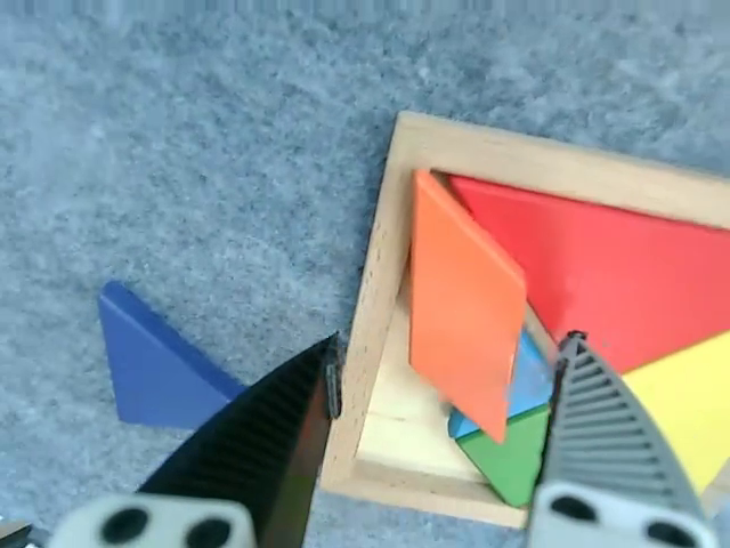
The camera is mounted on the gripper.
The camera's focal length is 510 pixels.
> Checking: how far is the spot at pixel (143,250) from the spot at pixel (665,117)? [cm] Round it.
13 cm
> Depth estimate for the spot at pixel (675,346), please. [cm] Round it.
12 cm
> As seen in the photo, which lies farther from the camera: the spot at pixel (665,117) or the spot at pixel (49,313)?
the spot at pixel (49,313)
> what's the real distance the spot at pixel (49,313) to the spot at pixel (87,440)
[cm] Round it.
5 cm
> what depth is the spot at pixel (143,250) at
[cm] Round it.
13 cm
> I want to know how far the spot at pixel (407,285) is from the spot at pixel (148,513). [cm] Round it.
8 cm
